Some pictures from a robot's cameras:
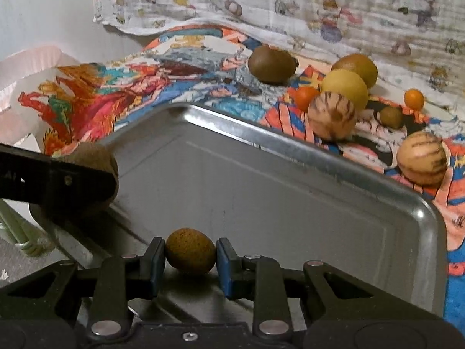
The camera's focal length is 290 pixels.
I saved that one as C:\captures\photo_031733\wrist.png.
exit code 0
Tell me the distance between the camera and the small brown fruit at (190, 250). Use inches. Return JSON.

{"estimate_in": 5.4}

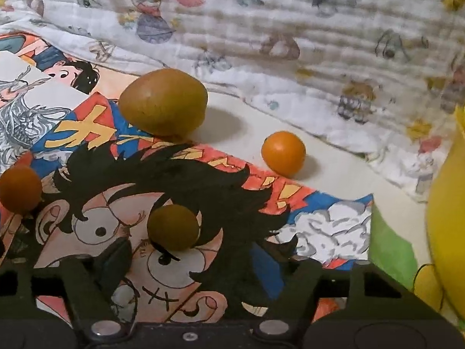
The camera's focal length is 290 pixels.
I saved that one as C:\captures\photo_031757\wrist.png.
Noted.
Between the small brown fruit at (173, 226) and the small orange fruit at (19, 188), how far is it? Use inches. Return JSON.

{"estimate_in": 4.1}

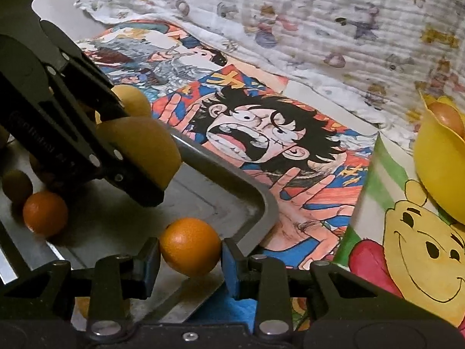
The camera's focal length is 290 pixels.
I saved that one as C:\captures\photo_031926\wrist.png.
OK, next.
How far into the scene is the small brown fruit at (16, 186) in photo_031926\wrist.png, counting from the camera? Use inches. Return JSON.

{"estimate_in": 7.6}

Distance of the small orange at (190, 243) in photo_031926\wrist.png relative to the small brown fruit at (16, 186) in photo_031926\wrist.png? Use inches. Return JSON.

{"estimate_in": 5.8}

